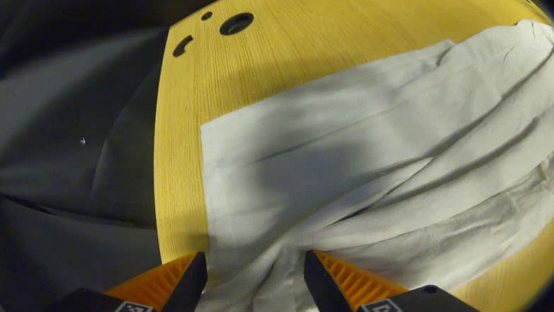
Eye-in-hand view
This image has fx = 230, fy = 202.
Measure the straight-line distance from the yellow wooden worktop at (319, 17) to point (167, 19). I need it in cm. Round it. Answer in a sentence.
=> Point (167, 19) lies at a distance from the yellow wooden worktop at (319, 17) of about 34 cm.
